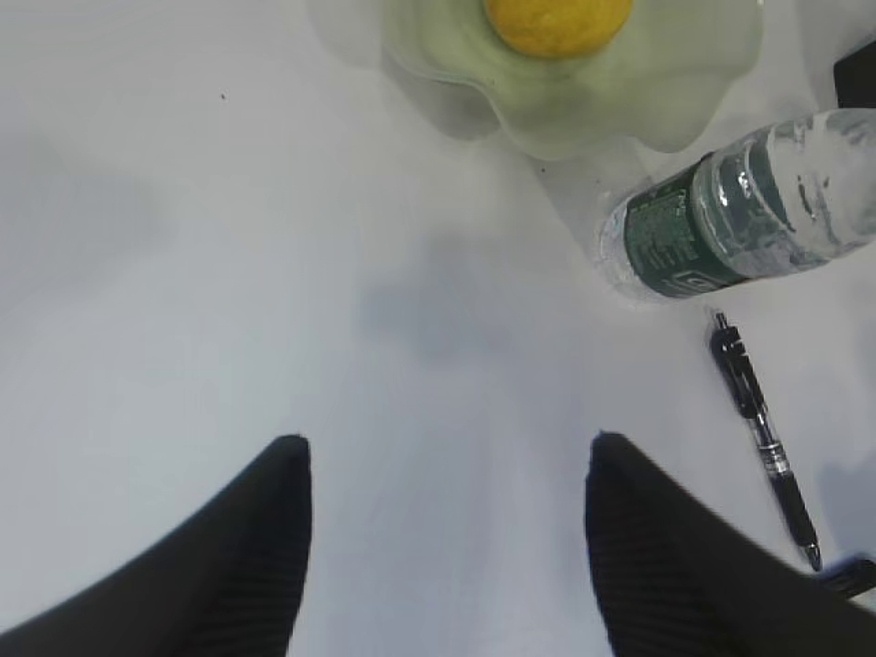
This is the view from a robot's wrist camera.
To be in line with the bottle, the fingertips should slide 124 mm right.
To be in line with the pen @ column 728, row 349, the fingertips should slide 154 mm right.
Per the wrist feed, pointing the jaws at the bottle needs a move up.
